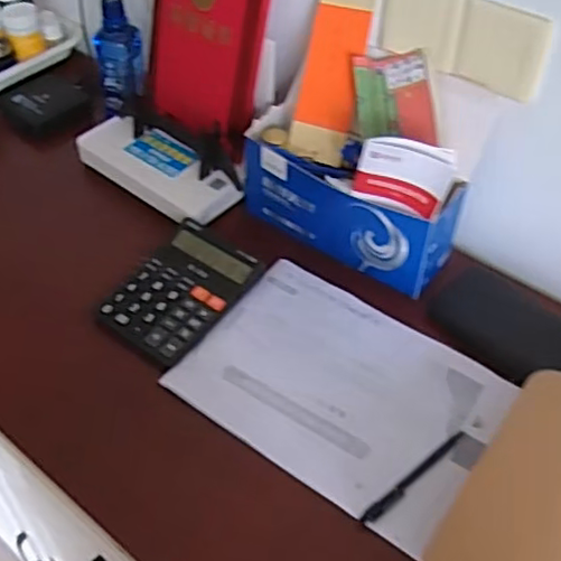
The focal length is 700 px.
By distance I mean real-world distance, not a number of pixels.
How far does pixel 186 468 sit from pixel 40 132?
0.558 m

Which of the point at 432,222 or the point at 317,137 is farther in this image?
the point at 317,137

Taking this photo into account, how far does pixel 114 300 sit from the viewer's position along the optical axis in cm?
75.8

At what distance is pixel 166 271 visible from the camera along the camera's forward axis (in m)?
0.780

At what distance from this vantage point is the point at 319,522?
0.614 metres

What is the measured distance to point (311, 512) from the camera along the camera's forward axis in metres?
0.618

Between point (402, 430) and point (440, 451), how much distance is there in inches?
1.53

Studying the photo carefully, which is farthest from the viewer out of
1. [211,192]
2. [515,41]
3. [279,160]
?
[211,192]

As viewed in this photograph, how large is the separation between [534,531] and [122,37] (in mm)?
749

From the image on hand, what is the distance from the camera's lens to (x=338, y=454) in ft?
2.135

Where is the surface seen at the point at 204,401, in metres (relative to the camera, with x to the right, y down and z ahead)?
(-0.074, 0.117, 0.682)

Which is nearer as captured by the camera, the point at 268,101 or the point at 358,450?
the point at 358,450

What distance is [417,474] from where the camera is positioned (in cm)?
63.3

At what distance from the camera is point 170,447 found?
656 mm

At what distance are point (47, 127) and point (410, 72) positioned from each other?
20.59 inches

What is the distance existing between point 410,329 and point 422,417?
4.20 inches

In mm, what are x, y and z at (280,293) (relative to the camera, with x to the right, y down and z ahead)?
(0, 15, 777)

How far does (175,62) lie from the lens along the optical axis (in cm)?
87.6

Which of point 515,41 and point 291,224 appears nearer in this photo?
point 515,41

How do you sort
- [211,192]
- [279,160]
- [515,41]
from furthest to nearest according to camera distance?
[211,192] > [279,160] > [515,41]

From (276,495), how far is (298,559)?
5.6 cm

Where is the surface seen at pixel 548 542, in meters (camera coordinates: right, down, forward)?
(0.195, 0.190, 0.520)

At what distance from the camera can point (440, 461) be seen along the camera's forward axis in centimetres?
64.1
